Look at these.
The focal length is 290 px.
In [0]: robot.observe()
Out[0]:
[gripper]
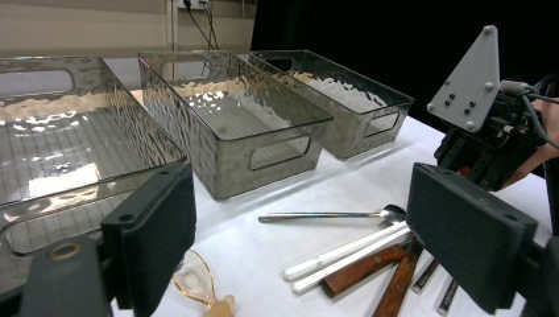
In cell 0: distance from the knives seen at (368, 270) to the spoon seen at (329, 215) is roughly 66 mm
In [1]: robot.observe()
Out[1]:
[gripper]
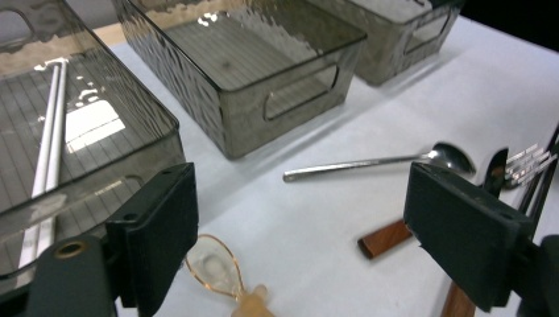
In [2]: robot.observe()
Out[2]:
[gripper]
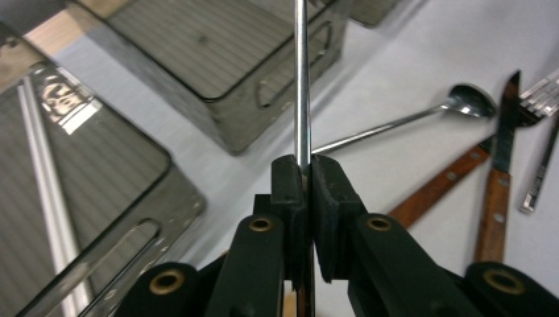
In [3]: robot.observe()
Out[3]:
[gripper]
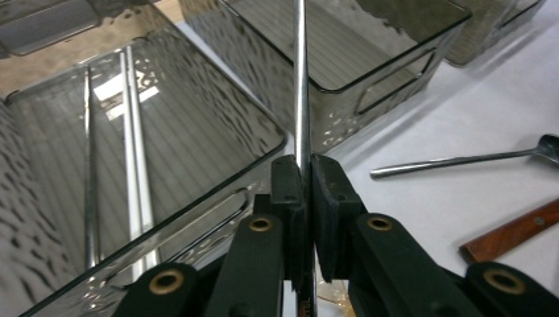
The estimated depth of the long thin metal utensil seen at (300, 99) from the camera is 153 mm.
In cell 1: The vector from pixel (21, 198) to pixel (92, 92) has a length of 127 mm.
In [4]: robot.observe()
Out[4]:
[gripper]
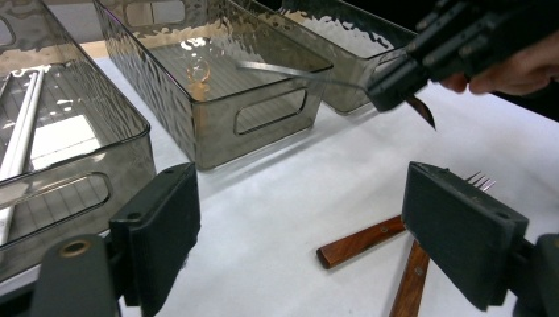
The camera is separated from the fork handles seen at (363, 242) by 223 mm.
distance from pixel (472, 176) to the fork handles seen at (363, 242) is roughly 179 mm
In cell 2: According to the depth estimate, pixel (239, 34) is 300 mm from the camera.
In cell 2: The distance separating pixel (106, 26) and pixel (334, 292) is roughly 251 mm.
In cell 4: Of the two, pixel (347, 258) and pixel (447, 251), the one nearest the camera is pixel (447, 251).
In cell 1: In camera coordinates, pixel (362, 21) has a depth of 303 mm.
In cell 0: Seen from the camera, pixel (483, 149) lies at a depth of 278 mm.
